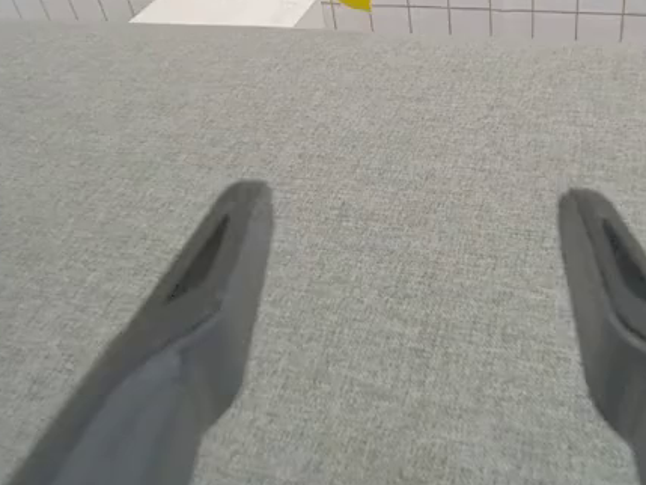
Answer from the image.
nearer of point (410, 283) and point (118, 469): point (118, 469)
nearer of point (286, 294) and point (377, 166): point (286, 294)
nearer of point (538, 342) and point (98, 166): point (538, 342)
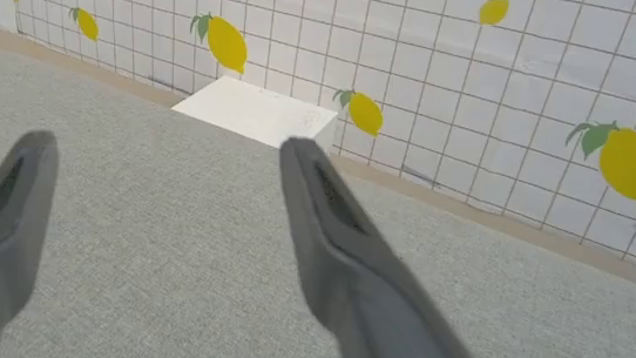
nearer of point (263, 27) and point (133, 110): point (133, 110)
nearer of point (303, 154) and point (202, 286): point (303, 154)
nearer of point (559, 337) and point (228, 13): point (559, 337)
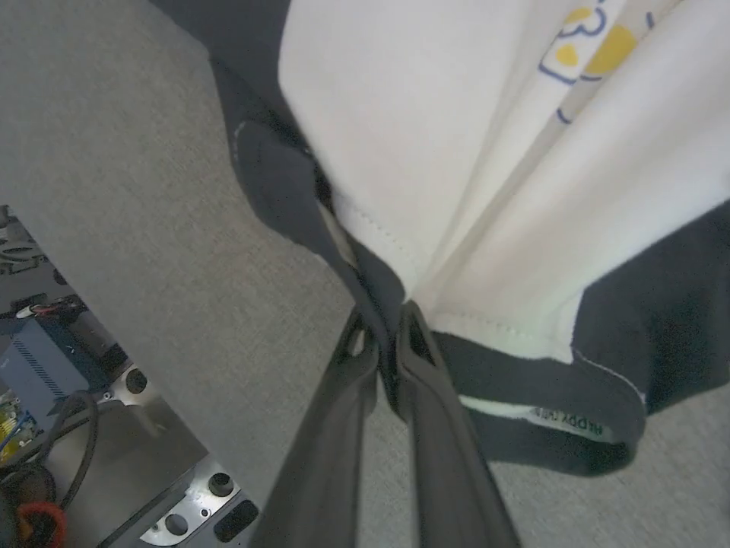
nearer of point (655, 523) and point (117, 194): point (655, 523)
nearer of point (83, 268) and point (582, 521): point (582, 521)
